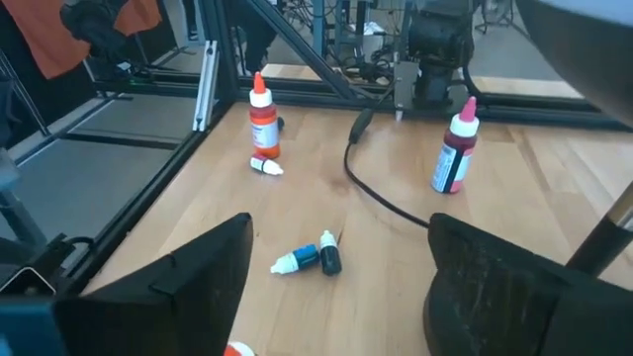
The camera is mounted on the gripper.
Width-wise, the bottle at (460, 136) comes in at 0.031 meters.
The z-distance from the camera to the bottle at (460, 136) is 0.346 meters.
